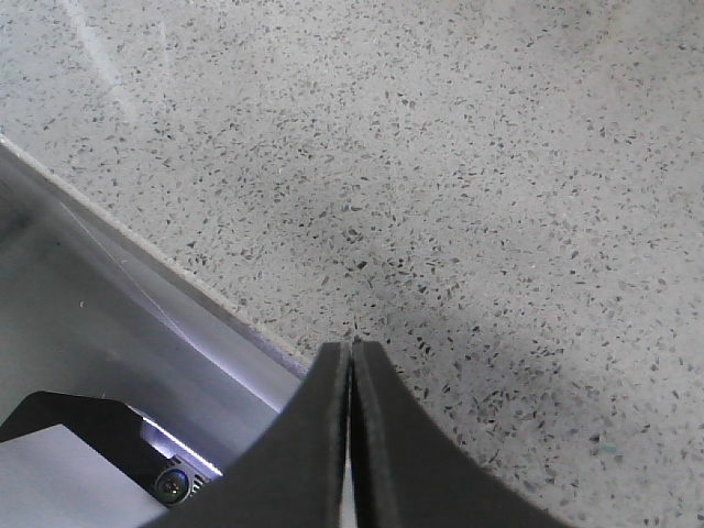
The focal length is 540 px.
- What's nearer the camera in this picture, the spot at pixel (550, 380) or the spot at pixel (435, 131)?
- The spot at pixel (550, 380)
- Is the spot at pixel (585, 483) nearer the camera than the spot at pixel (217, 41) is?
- Yes
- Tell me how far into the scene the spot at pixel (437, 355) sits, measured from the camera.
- 7.6 inches
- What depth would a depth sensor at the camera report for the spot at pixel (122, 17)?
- 10.2 inches
